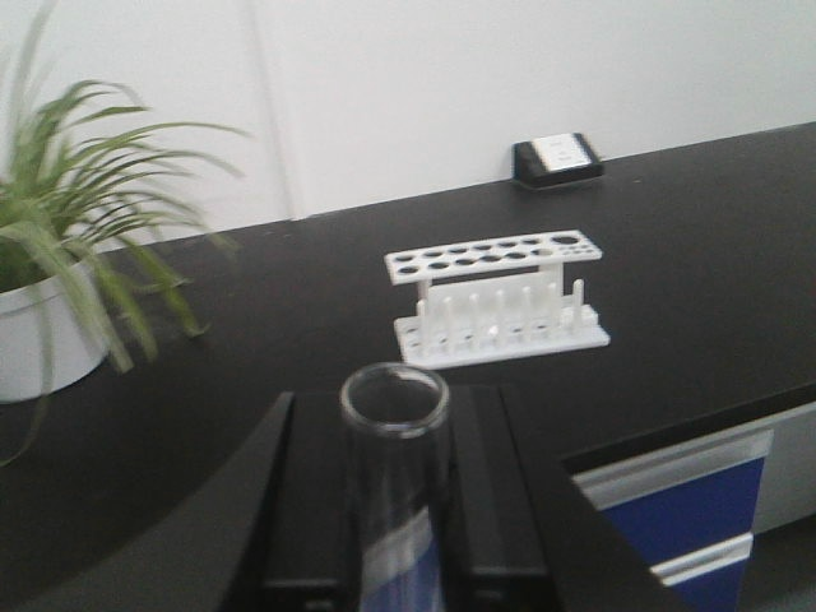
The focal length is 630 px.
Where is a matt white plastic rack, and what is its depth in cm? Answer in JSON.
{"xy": [511, 315], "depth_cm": 67.8}
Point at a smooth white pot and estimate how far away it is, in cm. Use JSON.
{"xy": [78, 353], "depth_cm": 68.5}
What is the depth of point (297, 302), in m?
0.821
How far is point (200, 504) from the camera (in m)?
0.082
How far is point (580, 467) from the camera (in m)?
0.529
